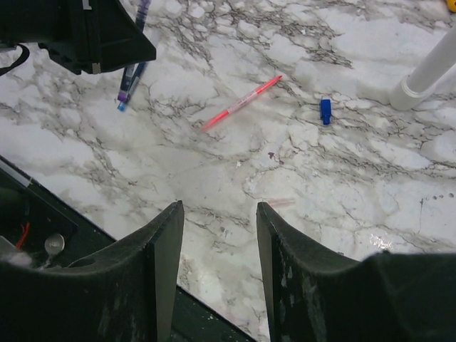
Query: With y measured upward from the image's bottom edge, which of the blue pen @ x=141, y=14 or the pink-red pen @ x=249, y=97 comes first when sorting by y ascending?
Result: The pink-red pen
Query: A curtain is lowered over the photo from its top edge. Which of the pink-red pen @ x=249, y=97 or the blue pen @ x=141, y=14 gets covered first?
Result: The blue pen
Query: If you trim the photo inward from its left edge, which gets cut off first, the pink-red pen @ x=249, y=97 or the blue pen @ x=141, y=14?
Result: The blue pen
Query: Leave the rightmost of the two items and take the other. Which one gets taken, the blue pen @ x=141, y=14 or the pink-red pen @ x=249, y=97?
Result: The blue pen
